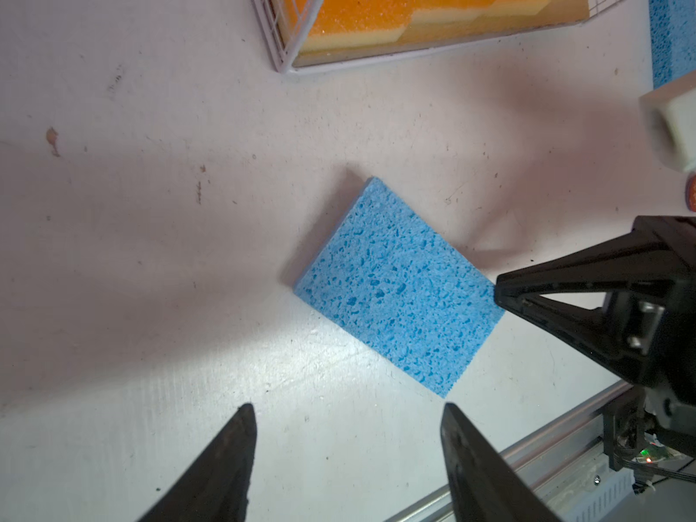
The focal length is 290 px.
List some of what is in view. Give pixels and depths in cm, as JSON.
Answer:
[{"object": "thin speckled blue sponge", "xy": [398, 285], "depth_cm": 17.3}]

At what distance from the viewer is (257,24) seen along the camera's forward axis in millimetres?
152

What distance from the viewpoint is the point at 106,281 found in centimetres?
13.1

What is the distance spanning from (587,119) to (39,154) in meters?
0.411

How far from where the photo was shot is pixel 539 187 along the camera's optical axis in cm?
25.9

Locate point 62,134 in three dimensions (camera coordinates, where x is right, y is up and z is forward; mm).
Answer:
(-120, 50, 122)

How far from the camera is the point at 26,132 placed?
0.384ft

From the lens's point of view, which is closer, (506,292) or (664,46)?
(506,292)

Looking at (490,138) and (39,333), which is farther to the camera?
(490,138)

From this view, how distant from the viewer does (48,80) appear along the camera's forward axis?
0.119 meters

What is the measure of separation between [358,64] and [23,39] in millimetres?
149

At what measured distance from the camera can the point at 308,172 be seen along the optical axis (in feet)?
0.550

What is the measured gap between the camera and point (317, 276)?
0.161 meters

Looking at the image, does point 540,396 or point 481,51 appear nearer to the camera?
point 481,51

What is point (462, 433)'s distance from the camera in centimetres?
7.9

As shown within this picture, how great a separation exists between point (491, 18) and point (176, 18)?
19.3 cm

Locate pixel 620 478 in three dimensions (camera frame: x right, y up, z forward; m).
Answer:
(0.318, -0.236, 0.343)

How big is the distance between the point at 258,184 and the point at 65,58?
89 mm
